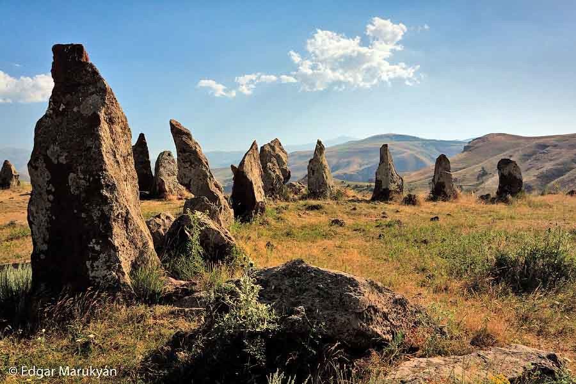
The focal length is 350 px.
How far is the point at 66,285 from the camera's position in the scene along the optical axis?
223 inches

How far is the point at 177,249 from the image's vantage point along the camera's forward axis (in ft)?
26.2

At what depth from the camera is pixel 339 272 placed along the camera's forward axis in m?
4.77

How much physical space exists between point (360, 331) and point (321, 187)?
19.7 metres

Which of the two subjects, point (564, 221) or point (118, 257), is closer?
point (118, 257)

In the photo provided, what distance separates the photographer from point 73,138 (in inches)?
234

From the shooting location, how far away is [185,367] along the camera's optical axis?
4098 millimetres

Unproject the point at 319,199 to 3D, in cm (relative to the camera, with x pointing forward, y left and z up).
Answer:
(2283, -208, -48)

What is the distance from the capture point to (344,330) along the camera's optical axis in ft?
13.4

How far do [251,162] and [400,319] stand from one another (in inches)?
513

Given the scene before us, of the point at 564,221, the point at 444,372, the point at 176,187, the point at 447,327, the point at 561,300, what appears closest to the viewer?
the point at 444,372

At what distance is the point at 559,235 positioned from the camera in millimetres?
8734

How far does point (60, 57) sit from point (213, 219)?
19.7 feet

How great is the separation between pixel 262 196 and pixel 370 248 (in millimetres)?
6548

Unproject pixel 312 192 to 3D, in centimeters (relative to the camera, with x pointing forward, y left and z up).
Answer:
(2400, -165, -2)

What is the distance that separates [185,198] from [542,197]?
23115 millimetres

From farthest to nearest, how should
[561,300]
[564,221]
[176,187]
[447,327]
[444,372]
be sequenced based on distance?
[176,187], [564,221], [561,300], [447,327], [444,372]

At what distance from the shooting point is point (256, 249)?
10445 millimetres

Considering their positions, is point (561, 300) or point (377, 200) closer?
point (561, 300)

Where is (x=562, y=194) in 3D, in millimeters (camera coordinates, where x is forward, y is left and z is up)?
(23719, -18664, -196)

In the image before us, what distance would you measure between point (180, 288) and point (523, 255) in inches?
311

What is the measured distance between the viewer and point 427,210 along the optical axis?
63.2ft

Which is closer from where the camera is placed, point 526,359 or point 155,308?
point 526,359
